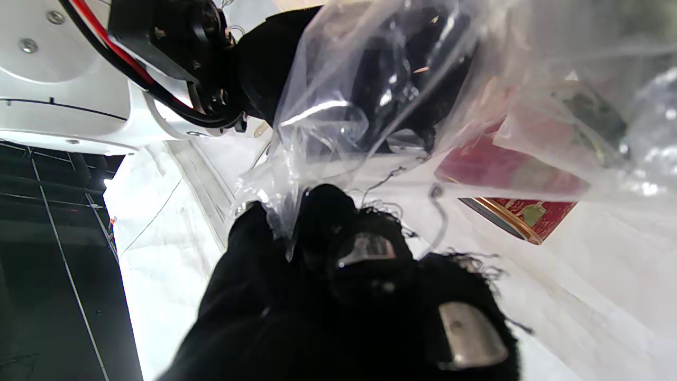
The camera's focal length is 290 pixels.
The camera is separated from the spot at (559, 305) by 372 millimeters.
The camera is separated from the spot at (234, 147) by 793 millimeters.
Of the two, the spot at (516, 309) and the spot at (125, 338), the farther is the spot at (125, 338).
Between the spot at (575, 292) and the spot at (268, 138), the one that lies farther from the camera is the spot at (268, 138).
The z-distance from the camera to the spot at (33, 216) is 2570 millimeters.
